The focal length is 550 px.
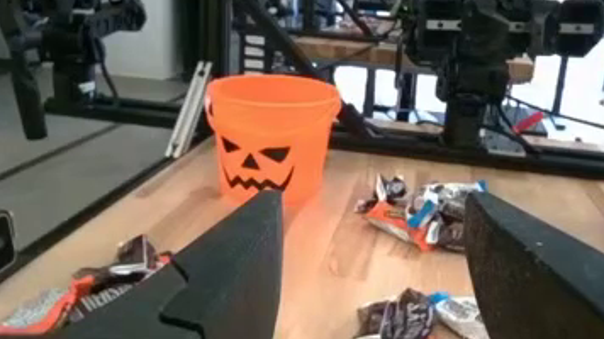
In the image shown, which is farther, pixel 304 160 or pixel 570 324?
pixel 304 160

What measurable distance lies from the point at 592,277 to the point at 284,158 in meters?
0.51

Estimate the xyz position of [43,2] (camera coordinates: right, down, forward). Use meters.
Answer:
(-0.354, -0.230, 0.763)

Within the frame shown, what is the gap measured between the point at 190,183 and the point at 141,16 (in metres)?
0.52

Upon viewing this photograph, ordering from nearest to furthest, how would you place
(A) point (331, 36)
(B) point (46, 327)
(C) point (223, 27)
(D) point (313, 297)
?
(B) point (46, 327) < (D) point (313, 297) < (C) point (223, 27) < (A) point (331, 36)

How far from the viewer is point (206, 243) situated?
0.08 meters

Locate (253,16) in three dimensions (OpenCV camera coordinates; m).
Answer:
(-0.066, -0.213, 0.758)

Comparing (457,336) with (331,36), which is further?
(331,36)

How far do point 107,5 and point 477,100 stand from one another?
60.3cm

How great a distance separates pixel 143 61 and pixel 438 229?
14.271ft

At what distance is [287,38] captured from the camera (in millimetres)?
765

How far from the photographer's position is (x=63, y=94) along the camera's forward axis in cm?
88.0

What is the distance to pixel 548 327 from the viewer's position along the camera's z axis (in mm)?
74

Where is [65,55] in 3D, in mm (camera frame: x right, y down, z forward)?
(-360, -176, 855)

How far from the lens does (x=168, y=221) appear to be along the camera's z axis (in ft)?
1.82

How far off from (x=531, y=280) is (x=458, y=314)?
349 millimetres

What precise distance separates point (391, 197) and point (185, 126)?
31.2cm

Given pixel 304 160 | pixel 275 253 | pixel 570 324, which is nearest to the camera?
pixel 570 324

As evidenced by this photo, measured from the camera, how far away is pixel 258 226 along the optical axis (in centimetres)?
8.9

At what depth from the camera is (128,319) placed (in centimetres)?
6.4

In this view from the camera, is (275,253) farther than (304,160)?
No

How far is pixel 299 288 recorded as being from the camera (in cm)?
45.1

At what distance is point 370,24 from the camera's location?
6.958 feet
